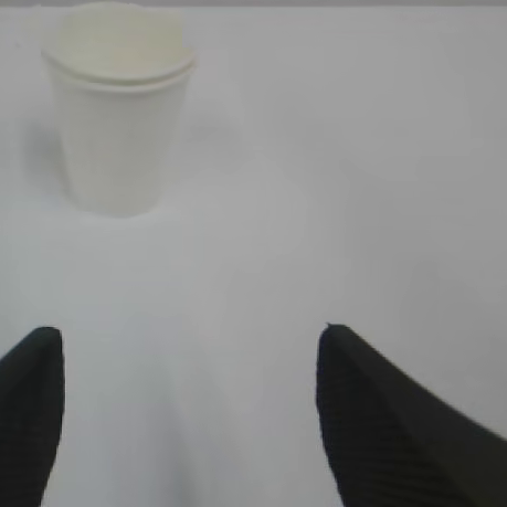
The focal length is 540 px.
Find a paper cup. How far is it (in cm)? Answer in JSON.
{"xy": [119, 109], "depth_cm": 24.0}
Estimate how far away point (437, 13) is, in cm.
56.5
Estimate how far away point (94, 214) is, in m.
0.293
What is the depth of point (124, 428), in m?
0.209
